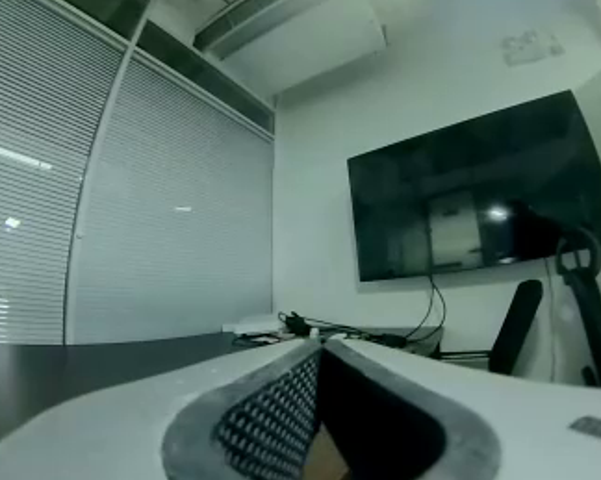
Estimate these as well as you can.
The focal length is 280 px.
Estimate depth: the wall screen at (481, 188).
3.8 feet

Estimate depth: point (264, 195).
6.9 feet

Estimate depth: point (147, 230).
4.3 feet

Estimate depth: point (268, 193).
7.0 feet

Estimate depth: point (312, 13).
4.6 feet

